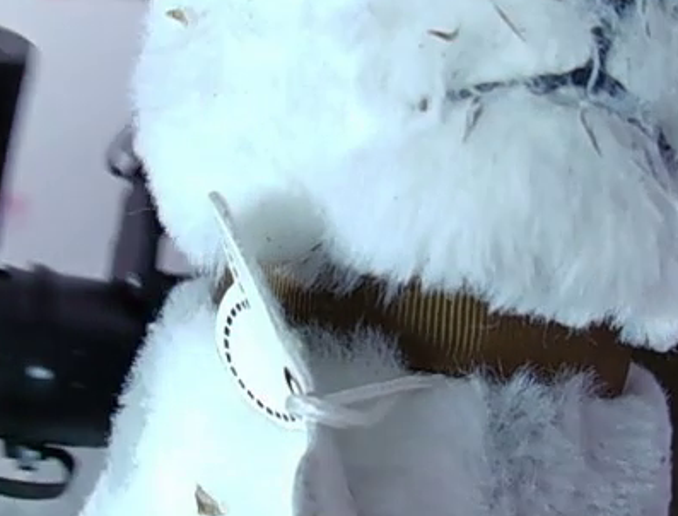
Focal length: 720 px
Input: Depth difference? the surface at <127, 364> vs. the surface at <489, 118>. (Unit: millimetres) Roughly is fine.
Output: Approx. 129 millimetres
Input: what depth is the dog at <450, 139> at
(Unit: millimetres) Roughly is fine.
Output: Approx. 82 millimetres
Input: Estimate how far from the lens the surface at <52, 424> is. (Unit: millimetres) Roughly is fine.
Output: Approx. 202 millimetres
